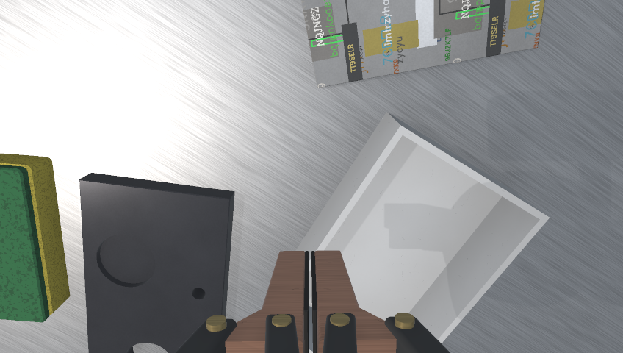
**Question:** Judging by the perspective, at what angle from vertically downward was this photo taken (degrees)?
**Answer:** 18

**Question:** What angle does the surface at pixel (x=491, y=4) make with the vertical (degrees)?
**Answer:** 72

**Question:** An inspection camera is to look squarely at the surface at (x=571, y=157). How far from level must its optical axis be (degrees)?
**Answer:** 90

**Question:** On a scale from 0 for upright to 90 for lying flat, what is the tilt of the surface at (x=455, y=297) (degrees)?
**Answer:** 0

